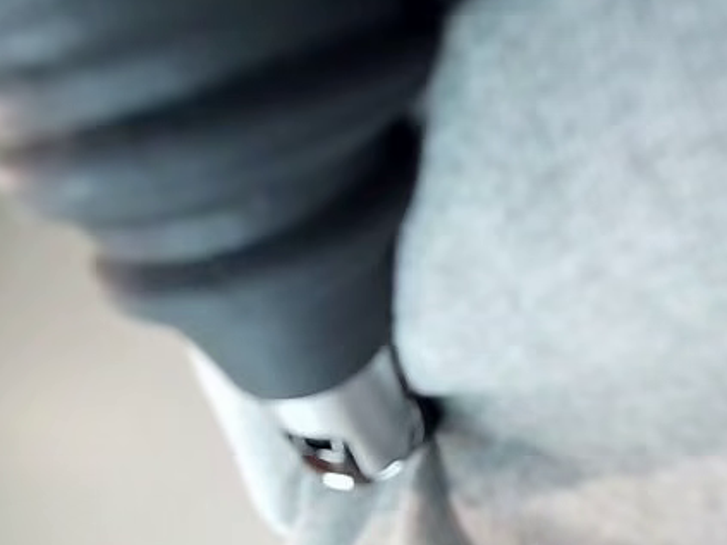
Input: Tell me the distance from the camera to the surface at [564, 363]. Tell me briefly.
Output: The surface at [564, 363] sits about 82mm away.
Input: Tell me how far into the scene the grey cushion at pixel [700, 250] sits, measured from the camera. Tell me briefly.
Output: Estimated at 68mm.
Input: Looking at this photo, what's the depth of the surface at [676, 418]? Tell me briefly.
Output: Its depth is about 65mm.
